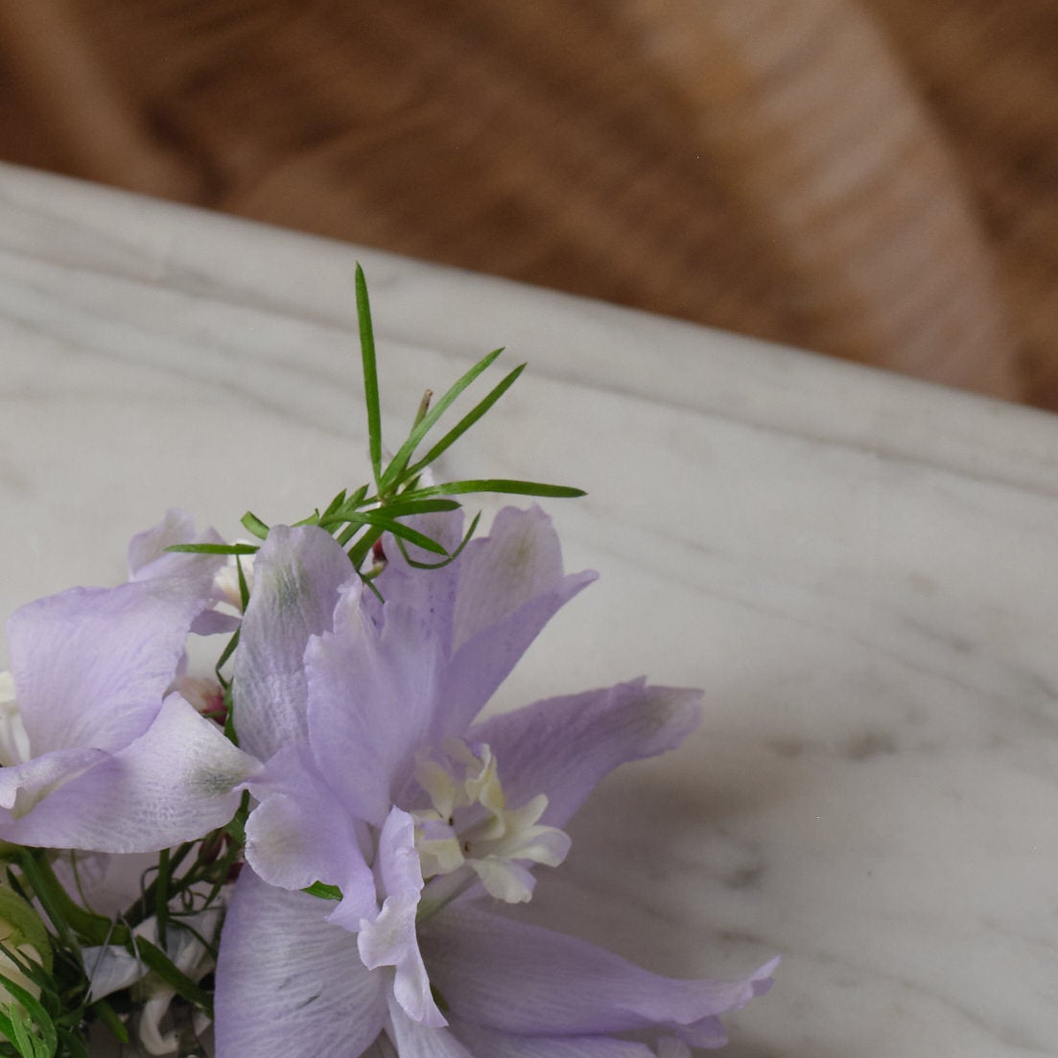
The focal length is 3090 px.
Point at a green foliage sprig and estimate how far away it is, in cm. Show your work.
Location: (403, 469)
Edges: (169, 550), (526, 369)
Size in pixels = √((526 − 169)² + (550 − 369)²) = 400 px
True size ≈ 3.4 cm
Distance from the camera = focal length × true size ÷ size in pixels = 3090 × 3.4 ÷ 400 = 26.3 cm
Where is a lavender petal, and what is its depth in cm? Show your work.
Location: (560, 979)
Edges: (430, 956), (764, 991)
Size in pixels = √((764 − 430)² + (991 − 956)²) = 336 px
True size ≈ 2.9 cm
Distance from the camera = focal length × true size ÷ size in pixels = 3090 × 2.9 ÷ 336 = 26.7 cm
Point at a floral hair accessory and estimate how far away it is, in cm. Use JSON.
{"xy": [167, 893], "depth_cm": 27.0}
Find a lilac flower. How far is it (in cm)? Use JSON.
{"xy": [439, 860], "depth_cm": 25.5}
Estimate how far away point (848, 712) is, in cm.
30.7
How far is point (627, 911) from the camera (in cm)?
29.3
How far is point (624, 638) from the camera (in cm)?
31.3
